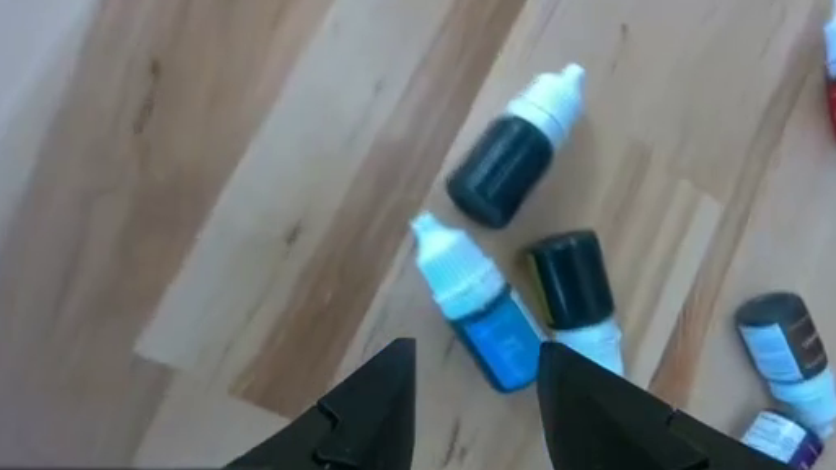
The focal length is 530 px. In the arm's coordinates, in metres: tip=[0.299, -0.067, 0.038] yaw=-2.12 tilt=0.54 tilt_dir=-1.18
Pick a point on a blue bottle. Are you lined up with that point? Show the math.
Blue bottle: pixel (476, 305)
Going straight down, the gripper lands at: (435, 356)
Error right in the picture: about 0.005 m
Error up in the picture: about 0.013 m
Picture right, in the arm's axes = (cos(yaw), sin(yaw)) = (cos(-2.12), sin(-2.12)) = (-0.522, -0.853)
Picture up, in the arm's axes = (-sin(yaw), cos(yaw)) = (0.853, -0.522)
Move = error right * picture right + error up * picture up = 0.005 * (-0.522, -0.853) + 0.013 * (0.853, -0.522) = (0.008, -0.011) m
Goal = tip + move = (0.299, -0.067) + (0.008, -0.011) = (0.307, -0.078) m
Distance to move = sqrt(0.008^2 + (-0.011)^2) = 0.014 m
Lined up (within 0.02 m)? 0.014 < 0.02, so yes
